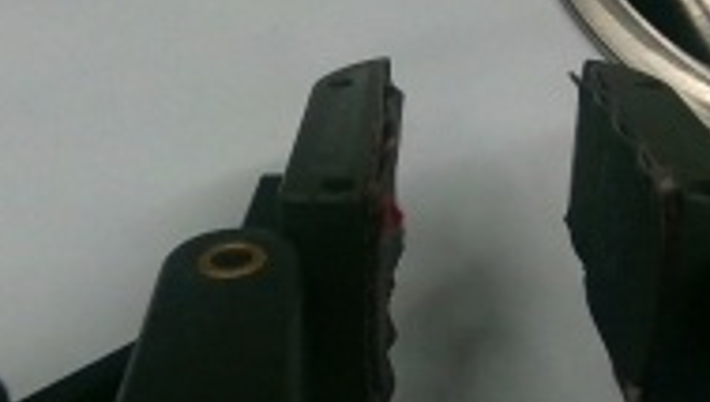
Ranking the spot at (554,182) and the spot at (58,28) by depth, the farther comes out as the spot at (58,28).
The range from the camera to the spot at (204,92) is 14 cm.
A straight line from the spot at (546,197) to the spot at (58,28) would be 9 cm long.
As the crow flies, the spot at (204,92) to the spot at (216,396) is 10 cm.
Measured point to point, the spot at (554,182) and the spot at (448,246) are 2 cm apart.
Comparing the spot at (546,197) with the spot at (339,294), the nearer to the camera is the spot at (339,294).
Relative to the camera, the spot at (216,396) sits at a depth of 6 cm.
